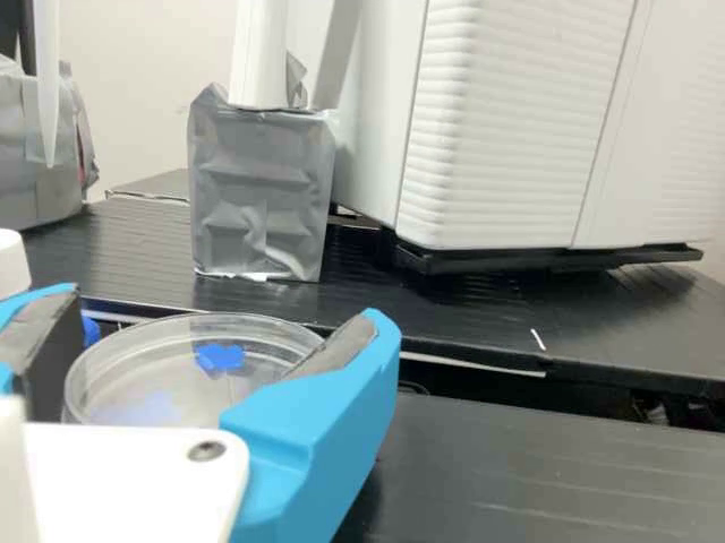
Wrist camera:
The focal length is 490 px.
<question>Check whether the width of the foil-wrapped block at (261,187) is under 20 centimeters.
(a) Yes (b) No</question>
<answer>(a)</answer>
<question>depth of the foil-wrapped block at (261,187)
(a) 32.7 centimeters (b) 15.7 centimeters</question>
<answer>(a)</answer>
